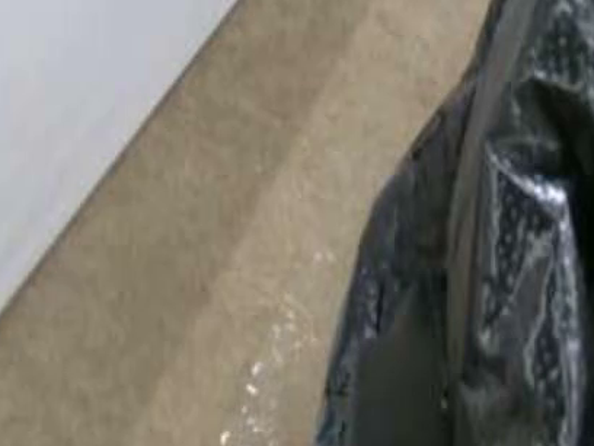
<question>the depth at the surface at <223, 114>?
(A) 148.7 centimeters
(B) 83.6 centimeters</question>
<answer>(B) 83.6 centimeters</answer>
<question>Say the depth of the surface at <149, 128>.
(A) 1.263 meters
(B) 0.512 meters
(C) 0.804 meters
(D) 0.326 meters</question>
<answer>(C) 0.804 meters</answer>
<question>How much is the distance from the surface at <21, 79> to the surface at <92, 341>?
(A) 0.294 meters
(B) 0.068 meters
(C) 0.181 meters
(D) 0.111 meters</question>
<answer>(C) 0.181 meters</answer>
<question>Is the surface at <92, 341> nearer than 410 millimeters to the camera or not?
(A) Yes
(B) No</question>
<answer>(B) No</answer>
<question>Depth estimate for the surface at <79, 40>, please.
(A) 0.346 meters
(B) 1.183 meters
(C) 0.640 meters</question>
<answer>(C) 0.640 meters</answer>
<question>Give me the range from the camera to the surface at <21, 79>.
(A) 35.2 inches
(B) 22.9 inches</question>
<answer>(B) 22.9 inches</answer>
